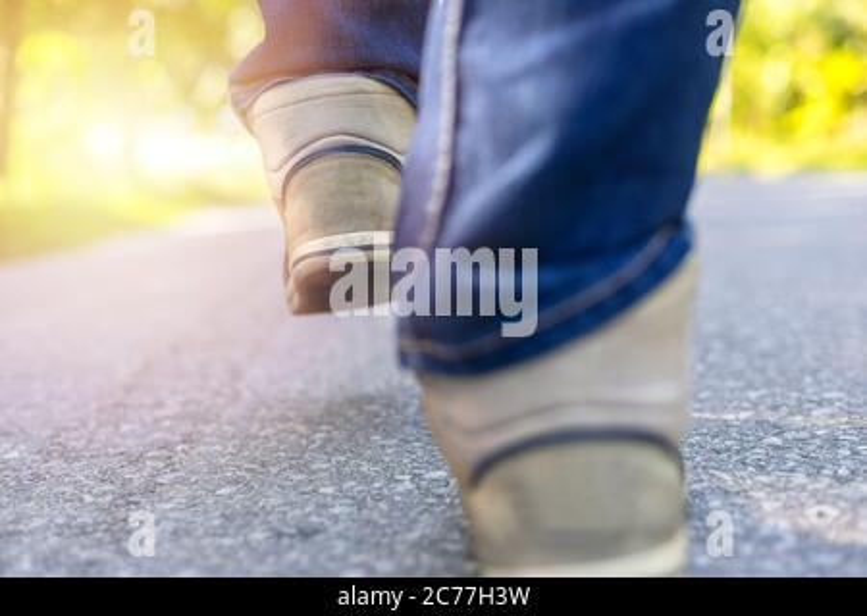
1. Report the depth value at the shoe heel at (x=580, y=513). Use millimeters. Answer in JSON.
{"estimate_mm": 672}
2. Checking: how far is the shoe sole at (x=613, y=566) from my camera right now in millimeters? Answer in JSON.
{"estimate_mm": 674}
